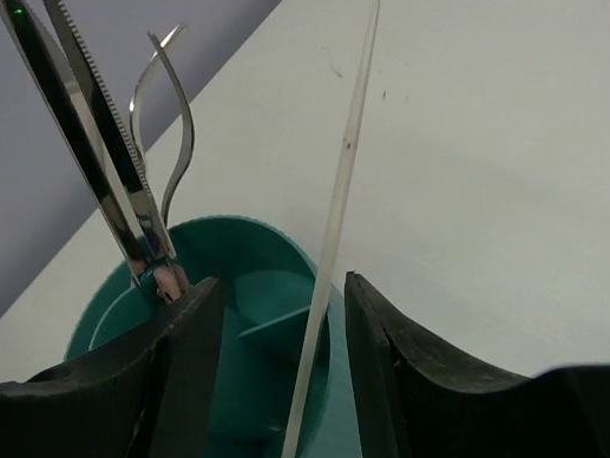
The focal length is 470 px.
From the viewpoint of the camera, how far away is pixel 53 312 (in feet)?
1.292

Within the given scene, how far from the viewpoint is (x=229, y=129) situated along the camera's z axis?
415mm

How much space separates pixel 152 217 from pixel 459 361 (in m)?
0.122

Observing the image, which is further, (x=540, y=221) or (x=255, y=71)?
(x=255, y=71)

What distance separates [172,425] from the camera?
3.63 inches

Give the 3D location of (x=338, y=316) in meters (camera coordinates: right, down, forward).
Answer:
(0.013, 0.036, 0.192)

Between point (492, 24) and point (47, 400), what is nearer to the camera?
point (47, 400)

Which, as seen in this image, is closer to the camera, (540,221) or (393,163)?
(540,221)

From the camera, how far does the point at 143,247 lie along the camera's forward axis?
174mm

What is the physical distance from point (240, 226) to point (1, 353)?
297mm

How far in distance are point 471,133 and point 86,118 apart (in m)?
0.255

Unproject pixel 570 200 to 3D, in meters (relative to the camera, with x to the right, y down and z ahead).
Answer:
(0.155, -0.017, 0.271)

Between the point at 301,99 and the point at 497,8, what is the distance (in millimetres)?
171

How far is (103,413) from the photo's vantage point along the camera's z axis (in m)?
0.060

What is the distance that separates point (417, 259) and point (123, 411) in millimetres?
243

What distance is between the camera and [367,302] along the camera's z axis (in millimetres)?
116

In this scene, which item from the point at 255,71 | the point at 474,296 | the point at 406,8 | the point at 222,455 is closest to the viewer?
the point at 222,455

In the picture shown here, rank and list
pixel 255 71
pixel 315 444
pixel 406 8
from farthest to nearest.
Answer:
pixel 255 71
pixel 406 8
pixel 315 444

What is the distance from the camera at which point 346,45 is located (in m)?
0.410

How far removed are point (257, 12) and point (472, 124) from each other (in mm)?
278

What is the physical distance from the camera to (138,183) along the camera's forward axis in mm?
158

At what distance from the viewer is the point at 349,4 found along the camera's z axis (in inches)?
17.24

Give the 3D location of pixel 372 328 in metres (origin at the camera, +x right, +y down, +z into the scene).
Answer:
(0.014, 0.021, 0.099)
